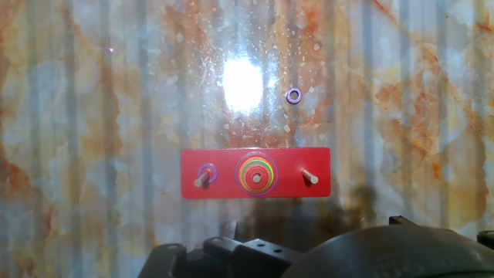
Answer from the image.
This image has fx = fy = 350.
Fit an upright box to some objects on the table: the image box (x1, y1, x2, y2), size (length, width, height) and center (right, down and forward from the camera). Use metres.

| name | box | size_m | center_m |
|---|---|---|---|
| red peg board | [181, 147, 330, 198] | [0.177, 0.058, 0.066] | [0.010, 0.041, 0.395] |

